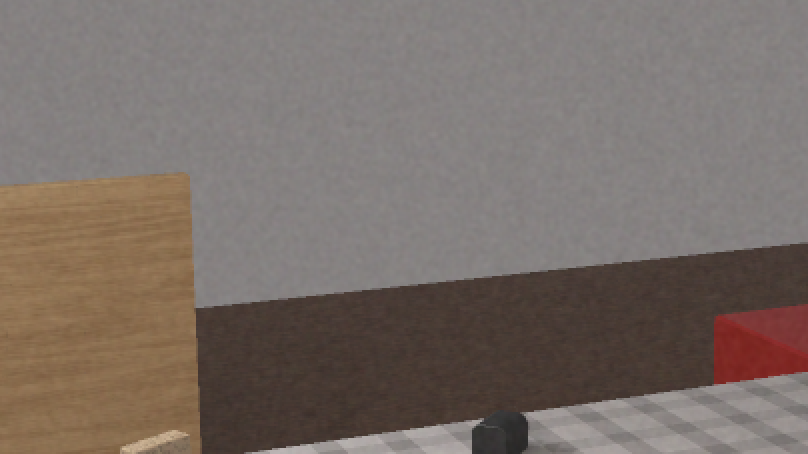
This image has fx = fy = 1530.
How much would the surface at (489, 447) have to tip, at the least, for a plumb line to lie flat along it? 0 deg
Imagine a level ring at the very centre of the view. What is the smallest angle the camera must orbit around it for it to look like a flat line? 11 deg
